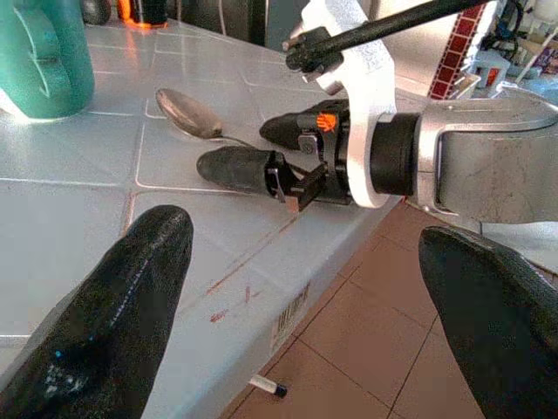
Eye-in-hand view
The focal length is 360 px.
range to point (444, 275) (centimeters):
8.9
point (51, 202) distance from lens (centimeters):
21.2
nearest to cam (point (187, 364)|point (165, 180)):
point (187, 364)
